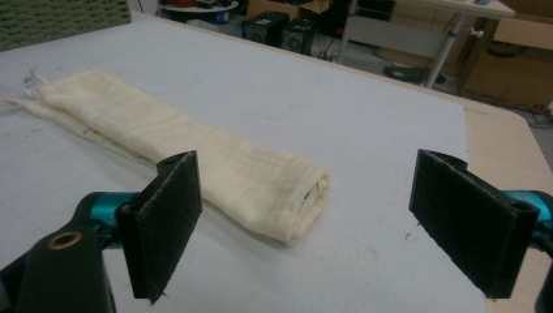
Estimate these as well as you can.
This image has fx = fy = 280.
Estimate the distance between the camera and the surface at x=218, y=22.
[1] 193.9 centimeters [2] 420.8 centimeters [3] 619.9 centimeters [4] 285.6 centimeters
4

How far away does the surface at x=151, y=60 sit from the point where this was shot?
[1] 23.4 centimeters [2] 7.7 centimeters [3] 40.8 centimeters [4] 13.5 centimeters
3

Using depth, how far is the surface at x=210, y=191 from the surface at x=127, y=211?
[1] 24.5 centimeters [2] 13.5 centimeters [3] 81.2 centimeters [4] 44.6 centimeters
2

